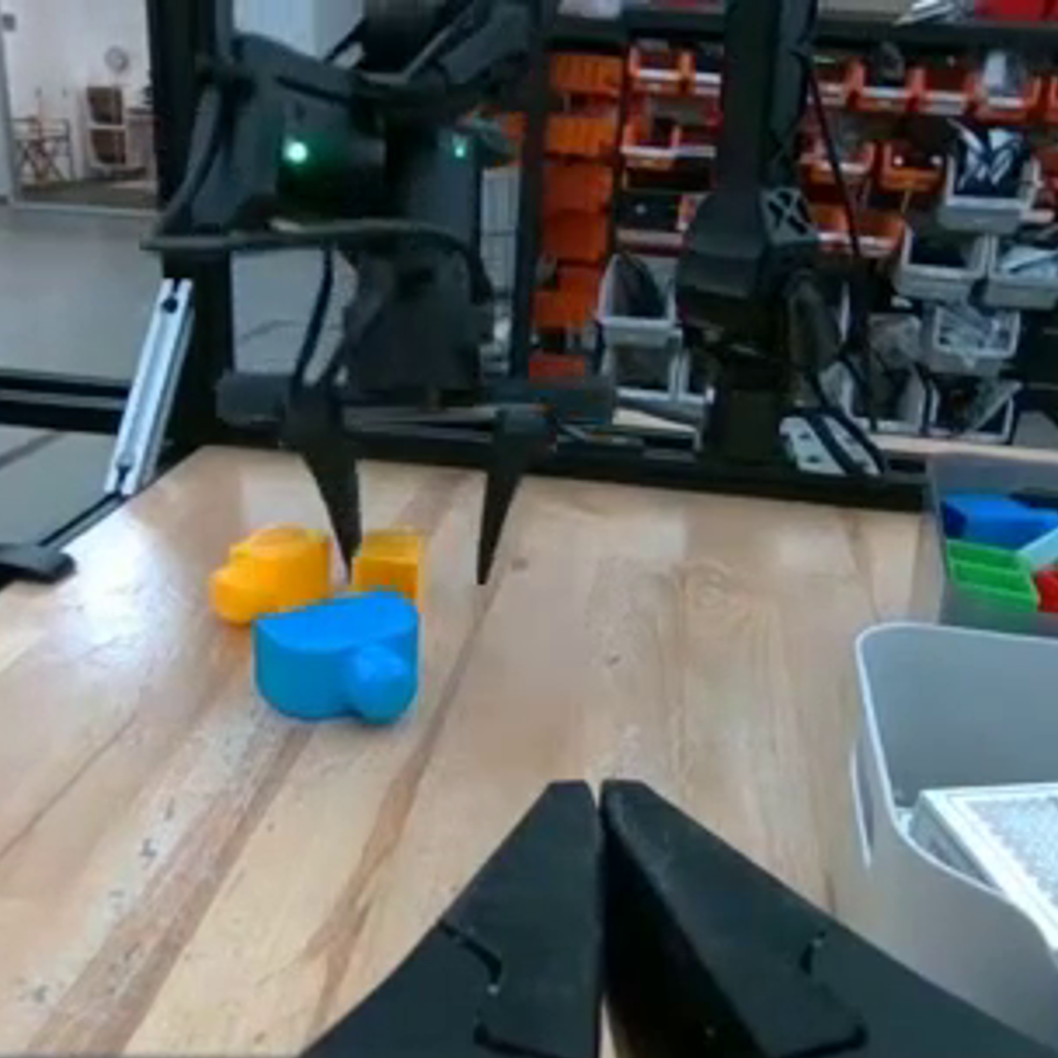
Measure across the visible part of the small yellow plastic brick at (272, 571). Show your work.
Actual size: about 5.8 cm
Opposite edges: (212, 589), (329, 555)
Size in the image = sqrt((329 - 212)^2 + (589 - 555)^2) = 122 px
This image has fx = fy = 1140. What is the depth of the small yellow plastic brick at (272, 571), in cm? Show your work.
Distance = focal length * actual size / size in the image = 1140 * 5.8 / 122 = 54.2 cm
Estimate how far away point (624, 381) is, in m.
2.521
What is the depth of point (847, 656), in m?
0.524
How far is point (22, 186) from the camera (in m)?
4.778
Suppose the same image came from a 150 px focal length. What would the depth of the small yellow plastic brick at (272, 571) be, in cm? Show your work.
Distance = focal length * actual size / size in the image = 150 * 5.8 / 122 = 7.1 cm
